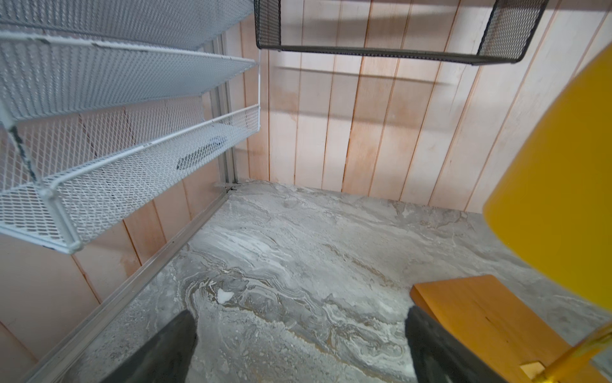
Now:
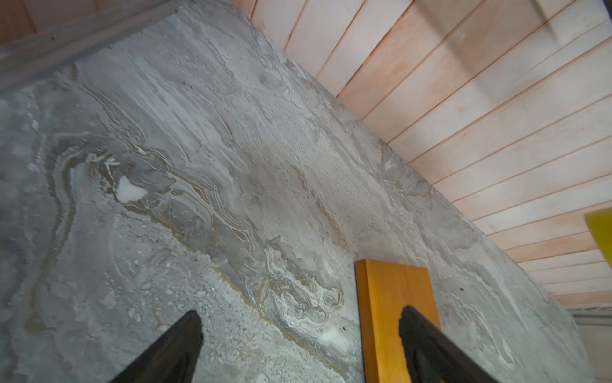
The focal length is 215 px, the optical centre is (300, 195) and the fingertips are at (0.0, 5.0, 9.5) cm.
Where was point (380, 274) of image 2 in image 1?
[436, 292]
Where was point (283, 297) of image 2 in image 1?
[353, 340]
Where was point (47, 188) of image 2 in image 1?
[183, 308]
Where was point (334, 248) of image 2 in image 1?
[384, 289]
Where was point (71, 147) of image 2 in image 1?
[191, 283]
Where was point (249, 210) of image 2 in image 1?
[302, 283]
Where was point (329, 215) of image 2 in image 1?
[368, 266]
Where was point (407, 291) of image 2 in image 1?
[477, 300]
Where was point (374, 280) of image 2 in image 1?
[431, 299]
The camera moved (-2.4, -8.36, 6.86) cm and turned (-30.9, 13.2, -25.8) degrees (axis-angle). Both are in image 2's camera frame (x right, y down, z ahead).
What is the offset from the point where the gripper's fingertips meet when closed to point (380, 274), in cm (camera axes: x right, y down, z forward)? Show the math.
Match in image 1: (436, 292)
Lens distortion: small
With the camera's turn undone = (436, 292) rotated by (30.9, -13.2, 25.8) degrees = (343, 199)
Parallax in y = 199 - 274 = -75 px
Pixels from centre = 199 - 195 = 4 px
Depth = (focal length · move down - pixels from centre · move ahead) / parallax = (215 · (-8.36) - 4 · 6.86) / (-75) = (-1797.4 - 27.44) / (-75) = -1824.84 / (-75) = 24.3 cm
Right of the camera ≈ 9.1 cm
Down from the camera ≈ 8.3 cm
From the fingertips = (right, down, depth) - fingertips = (9.1, 8.3, 24.3) - (0.0, 5.0, 9.5) = (9.1, 3.3, 14.8) cm
If I closed now, would that point be between the fingertips? no
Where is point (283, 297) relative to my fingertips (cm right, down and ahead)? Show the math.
Match in image 1: (353, 340)
Lens distortion: small
With the camera's turn undone = (353, 340) rotated by (30.9, -13.2, 25.8) degrees = (266, 206)
Parallax in y = 206 - 297 = -91 px
Pixels from centre = 206 - 195 = 11 px
Depth = (focal length · move down - pixels from centre · move ahead) / parallax = (215 · (-8.36) - 11 · 6.86) / (-91) = (-1797.4 - 75.46) / (-91) = -1872.86 / (-91) = 20.6 cm
Right of the camera ≈ -1.6 cm
Down from the camera ≈ 9.2 cm
From the fingertips = (right, down, depth) - fingertips = (-1.6, 9.2, 20.6) - (0.0, 5.0, 9.5) = (-1.6, 4.2, 11.1) cm
If I closed now, would that point be between the fingertips? no
